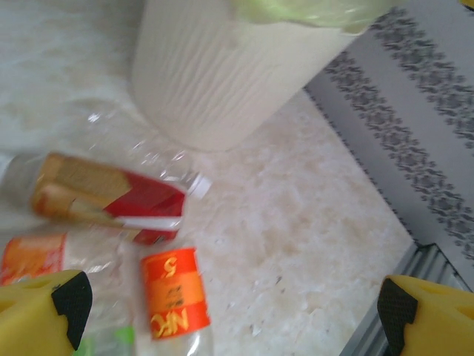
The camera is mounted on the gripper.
<question>Swiping the red-label bottle at (x=112, y=196) away from the gripper: left or right, from the camera's view?</question>
<answer>Left</answer>
<question>Pushing the red-label bottle at (x=112, y=196) from its left side in the image, would it travel toward the edge or the middle of the photo?</question>
<answer>The middle</answer>
<question>A curtain is raised over the photo from its bottom edge. Which of the orange-label bottle at (x=172, y=293) or the red-label bottle at (x=112, y=196) gets covered first?</question>
<answer>The orange-label bottle</answer>
